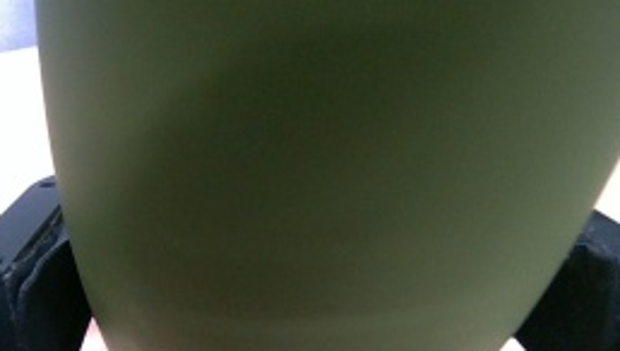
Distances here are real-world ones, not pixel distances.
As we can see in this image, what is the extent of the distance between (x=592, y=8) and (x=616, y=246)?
4.6 cm

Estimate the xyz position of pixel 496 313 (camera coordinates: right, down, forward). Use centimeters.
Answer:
(2.3, 1.7, 6.9)

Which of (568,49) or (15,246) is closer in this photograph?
(568,49)

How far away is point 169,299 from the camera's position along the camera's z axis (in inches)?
2.41

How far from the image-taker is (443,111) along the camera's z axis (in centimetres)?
4.8

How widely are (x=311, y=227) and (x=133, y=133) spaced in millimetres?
20

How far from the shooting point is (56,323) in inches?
2.92

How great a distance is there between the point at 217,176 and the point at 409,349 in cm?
3.4

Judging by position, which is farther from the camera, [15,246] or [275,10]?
[15,246]

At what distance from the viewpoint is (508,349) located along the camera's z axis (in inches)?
10.44

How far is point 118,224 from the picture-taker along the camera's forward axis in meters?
0.058

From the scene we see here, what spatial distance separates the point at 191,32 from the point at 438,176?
2.7 cm

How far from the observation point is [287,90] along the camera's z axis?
4.6 cm

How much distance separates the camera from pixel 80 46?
0.049 meters

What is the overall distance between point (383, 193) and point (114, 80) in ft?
0.093

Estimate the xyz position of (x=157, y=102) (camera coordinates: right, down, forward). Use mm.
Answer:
(-15, -7, 48)

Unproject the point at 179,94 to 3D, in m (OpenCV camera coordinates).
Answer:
(-0.012, -0.007, 0.048)

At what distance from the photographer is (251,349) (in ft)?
0.208

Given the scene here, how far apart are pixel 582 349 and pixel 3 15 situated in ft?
6.775

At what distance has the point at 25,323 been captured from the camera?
0.066m
